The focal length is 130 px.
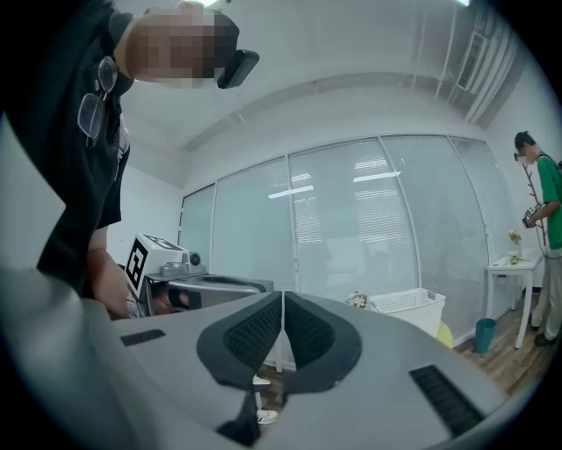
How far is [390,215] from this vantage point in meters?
1.006

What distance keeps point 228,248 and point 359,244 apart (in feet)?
4.566

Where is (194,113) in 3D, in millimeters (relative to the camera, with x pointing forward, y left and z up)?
(1636, 1493, 1873)

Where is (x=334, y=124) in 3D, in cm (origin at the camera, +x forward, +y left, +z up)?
(140.1, -66.6, 126.4)

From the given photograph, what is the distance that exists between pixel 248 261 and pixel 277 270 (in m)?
0.344

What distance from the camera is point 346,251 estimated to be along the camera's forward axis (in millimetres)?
1078

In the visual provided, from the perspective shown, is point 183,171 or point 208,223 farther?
point 183,171

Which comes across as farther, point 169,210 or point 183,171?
point 183,171

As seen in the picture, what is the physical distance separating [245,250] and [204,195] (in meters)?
1.267

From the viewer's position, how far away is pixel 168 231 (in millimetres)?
1855

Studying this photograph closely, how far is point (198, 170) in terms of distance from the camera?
2210 mm

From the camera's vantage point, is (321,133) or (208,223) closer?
(321,133)

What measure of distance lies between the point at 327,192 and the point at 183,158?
3.014m

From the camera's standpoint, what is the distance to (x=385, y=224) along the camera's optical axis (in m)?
1.006

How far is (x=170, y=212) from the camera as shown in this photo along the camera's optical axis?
194.8cm

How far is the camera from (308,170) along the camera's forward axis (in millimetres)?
1387

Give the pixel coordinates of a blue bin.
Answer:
(484,334)

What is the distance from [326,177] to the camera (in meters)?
1.298
